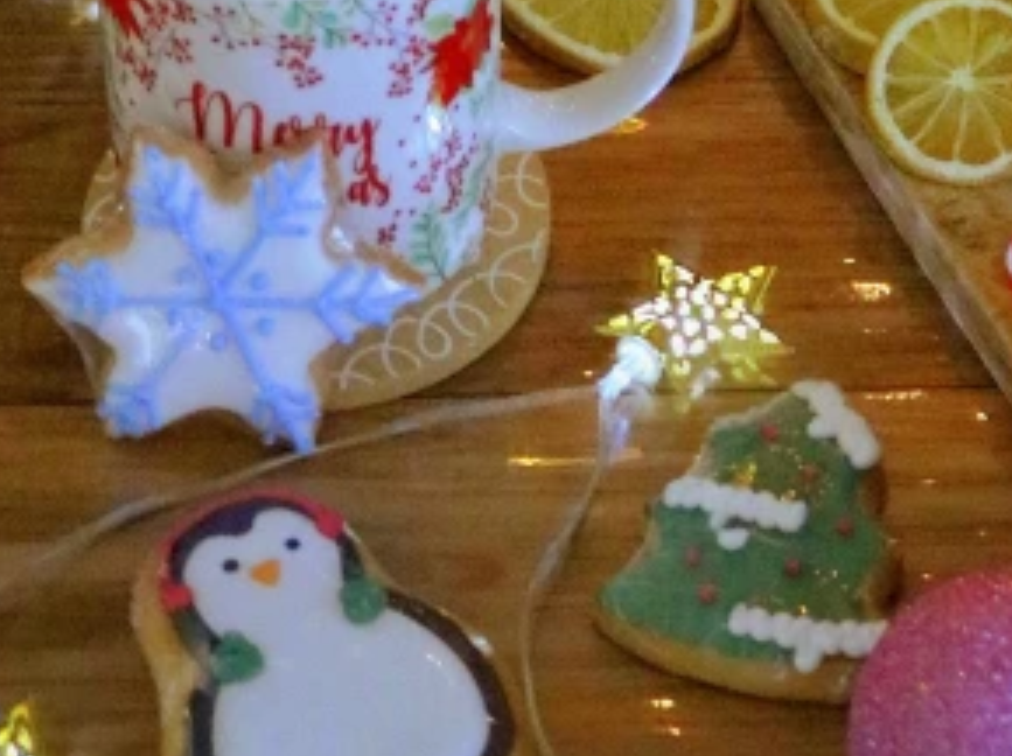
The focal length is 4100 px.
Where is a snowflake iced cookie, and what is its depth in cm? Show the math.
Position in the image: (222, 288)
Edges: (50, 313), (421, 274)
Size in the image = sqrt((421 - 50)^2 + (313 - 274)^2) = 373 px
Actual size: about 7.0 cm
Depth = focal length * actual size / size in the image = 4100 * 7.0 / 373 = 76.9 cm
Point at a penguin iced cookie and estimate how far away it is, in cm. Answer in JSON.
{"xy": [344, 750], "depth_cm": 72.4}
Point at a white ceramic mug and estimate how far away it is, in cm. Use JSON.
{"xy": [372, 26], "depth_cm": 75.8}
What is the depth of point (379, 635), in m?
0.74
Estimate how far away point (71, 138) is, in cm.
85.7
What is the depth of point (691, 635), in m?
0.75
